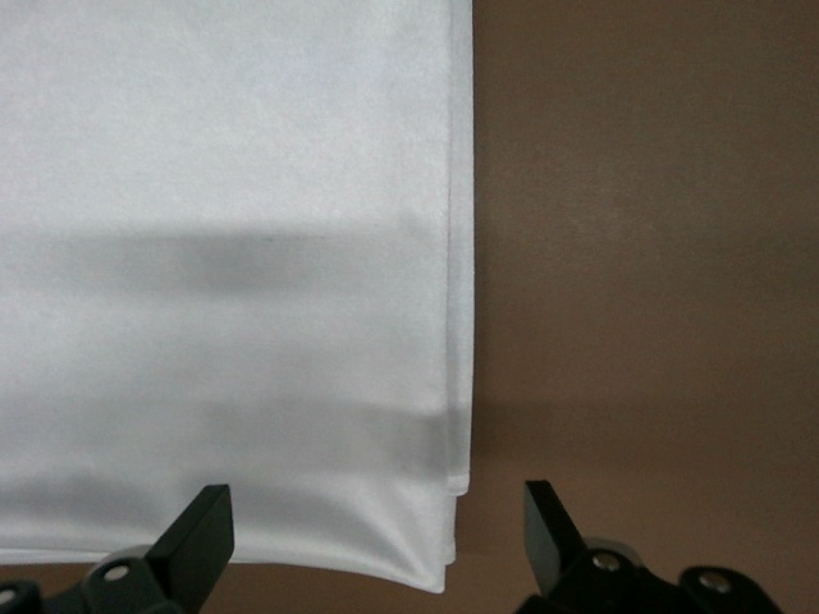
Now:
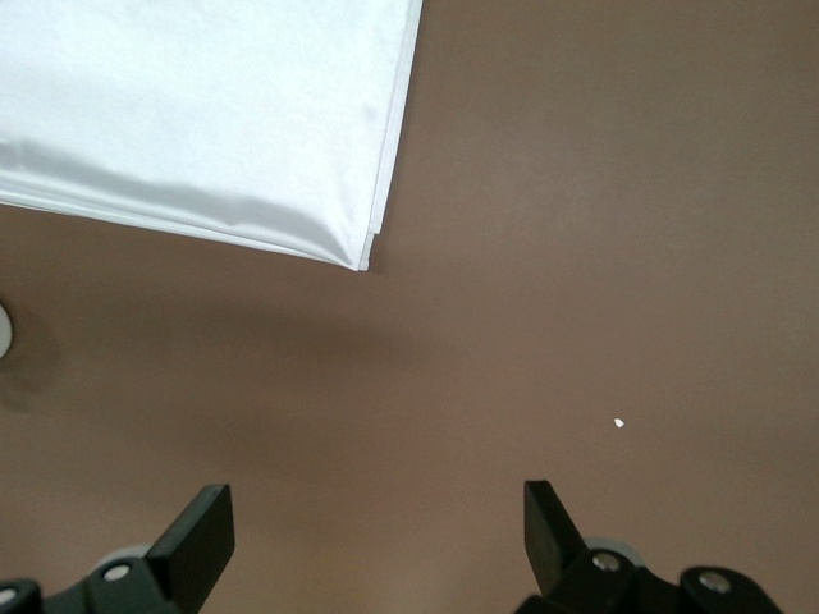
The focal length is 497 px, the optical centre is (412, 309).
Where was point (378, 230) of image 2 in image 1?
[465, 488]
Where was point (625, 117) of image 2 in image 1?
out of view
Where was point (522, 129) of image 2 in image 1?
[728, 228]
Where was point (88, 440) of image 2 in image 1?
out of view
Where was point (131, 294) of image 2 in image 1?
out of view
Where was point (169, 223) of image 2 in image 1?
[41, 551]
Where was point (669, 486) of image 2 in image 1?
out of view
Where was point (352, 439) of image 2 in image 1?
out of view
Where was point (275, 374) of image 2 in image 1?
out of view
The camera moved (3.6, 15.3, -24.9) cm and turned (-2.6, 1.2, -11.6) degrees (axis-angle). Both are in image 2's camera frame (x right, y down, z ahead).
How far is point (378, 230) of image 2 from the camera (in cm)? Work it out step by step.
Match in image 1: (465, 488)
Lens distortion: small
Without the rotation = (465, 488) rotated by (2.6, -1.2, 11.6) degrees = (420, 469)
Parallax in y = 469 - 230 = 239 px
Pixels from centre = 469 - 309 = 160 px
Depth = (focal length * move down - pixels from centre * move ahead) / parallax = (497 * 15.3 - 160 * (-24.9)) / 239 = (7604.1 - (-3984)) / 239 = 11588.1 / 239 = 48.5 cm
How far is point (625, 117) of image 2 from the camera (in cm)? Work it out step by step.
Match in image 1: out of view, so can't triangulate
Depth: about 46.4 cm
